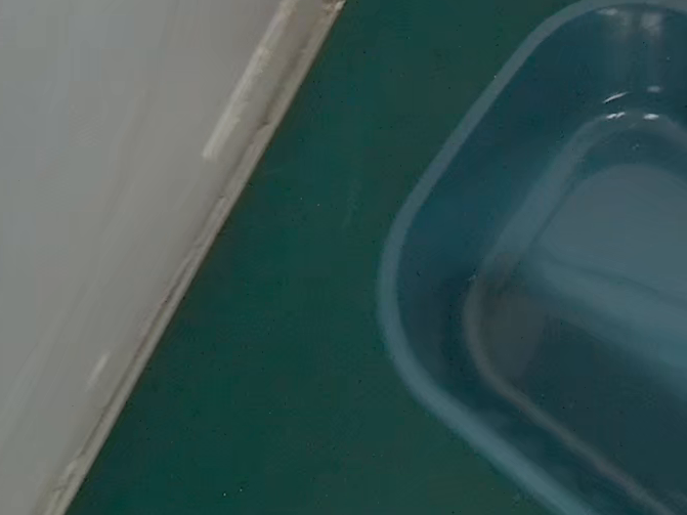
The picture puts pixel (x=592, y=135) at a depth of 12 inches.
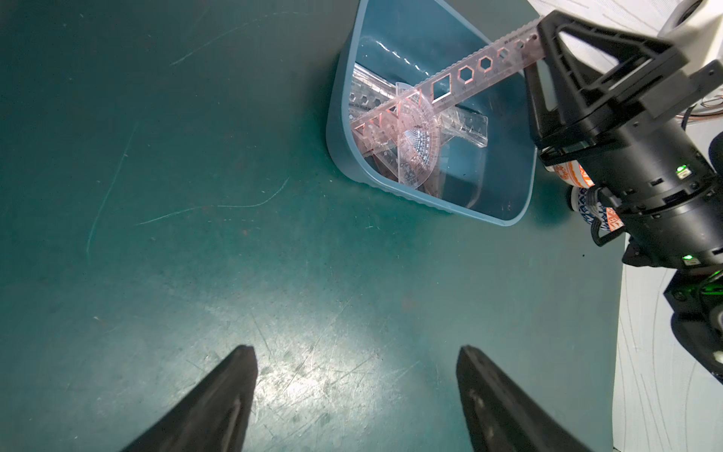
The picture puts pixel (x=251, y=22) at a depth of 8 inches.
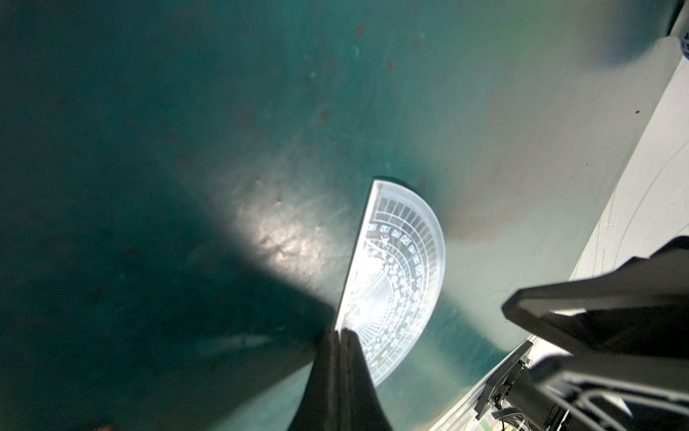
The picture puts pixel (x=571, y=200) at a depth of 10 inches.
